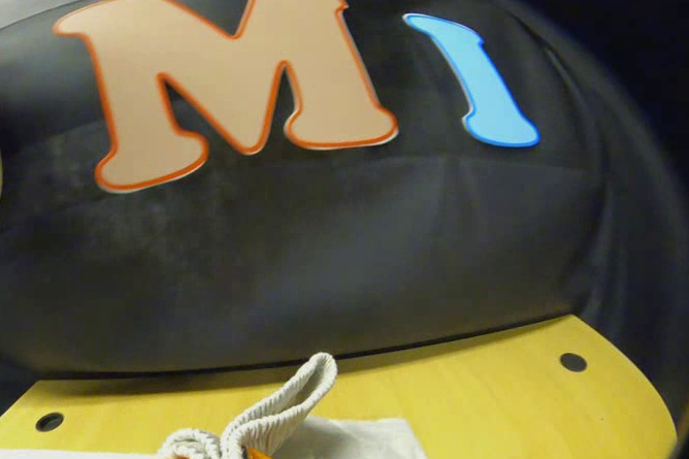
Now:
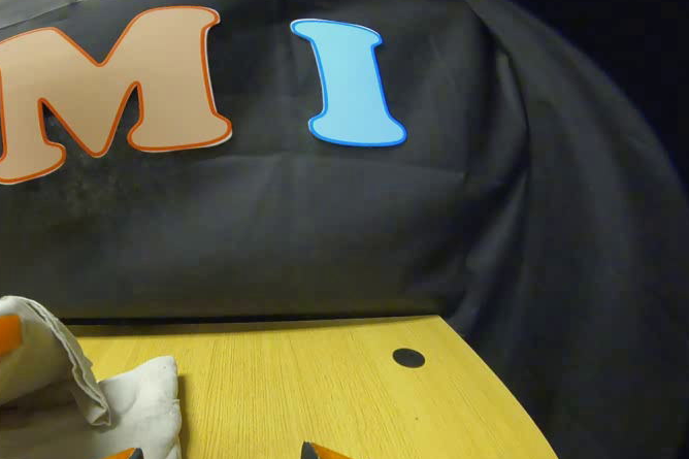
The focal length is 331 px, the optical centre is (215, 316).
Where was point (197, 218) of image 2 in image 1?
[377, 231]
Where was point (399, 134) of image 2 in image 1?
[534, 134]
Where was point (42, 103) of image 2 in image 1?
[164, 80]
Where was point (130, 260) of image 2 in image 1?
[298, 289]
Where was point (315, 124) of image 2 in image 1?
[469, 122]
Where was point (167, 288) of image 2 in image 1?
[341, 320]
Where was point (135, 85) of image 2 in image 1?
[284, 65]
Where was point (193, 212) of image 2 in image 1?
[373, 225]
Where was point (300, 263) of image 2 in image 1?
[473, 277]
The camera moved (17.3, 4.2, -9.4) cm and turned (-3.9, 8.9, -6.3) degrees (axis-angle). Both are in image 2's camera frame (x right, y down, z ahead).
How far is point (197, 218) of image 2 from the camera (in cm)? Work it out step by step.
Same point in image 1: (377, 231)
Lens distortion: too large to triangulate
Estimated depth ≈ 45.5 cm
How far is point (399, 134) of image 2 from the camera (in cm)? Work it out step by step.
Same point in image 1: (534, 134)
Lens distortion: too large to triangulate
Estimated depth ≈ 38.6 cm
